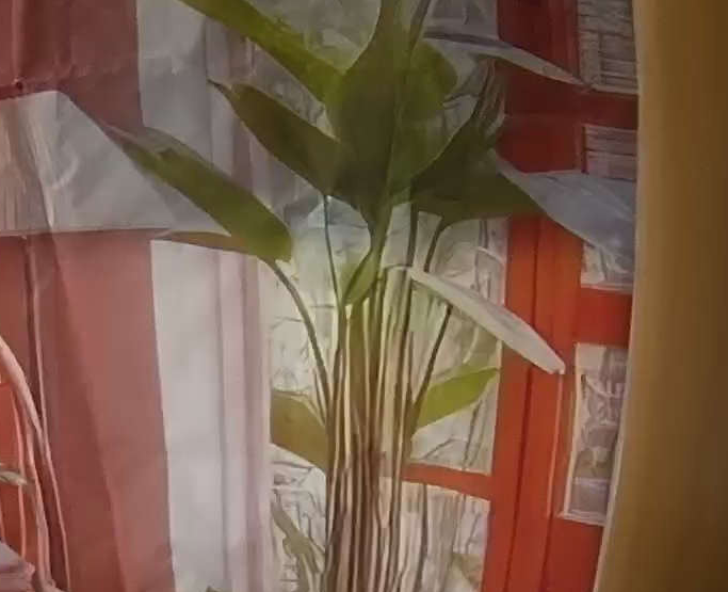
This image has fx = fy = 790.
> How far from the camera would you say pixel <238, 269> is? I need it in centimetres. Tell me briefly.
That's 64.7 centimetres.
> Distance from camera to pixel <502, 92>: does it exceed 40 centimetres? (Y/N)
Y
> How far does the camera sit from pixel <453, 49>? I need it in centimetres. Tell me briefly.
Its depth is about 60.4 centimetres.
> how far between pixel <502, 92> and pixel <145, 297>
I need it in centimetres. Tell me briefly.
That's roughly 33.6 centimetres.
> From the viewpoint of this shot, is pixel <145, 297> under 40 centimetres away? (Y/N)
N
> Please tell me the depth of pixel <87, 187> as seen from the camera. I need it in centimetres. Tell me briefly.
It's 63.5 centimetres away.
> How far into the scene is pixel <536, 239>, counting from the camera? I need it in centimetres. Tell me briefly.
Roughly 63.0 centimetres from the viewpoint.
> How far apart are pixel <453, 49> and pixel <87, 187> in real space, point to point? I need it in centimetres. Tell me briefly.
Roughly 31.4 centimetres in a straight line.
